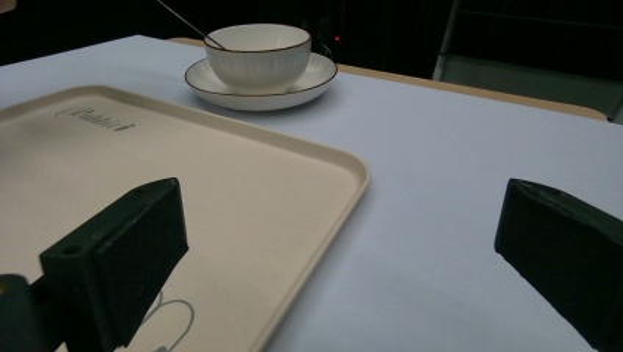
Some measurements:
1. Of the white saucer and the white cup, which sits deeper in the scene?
The white saucer
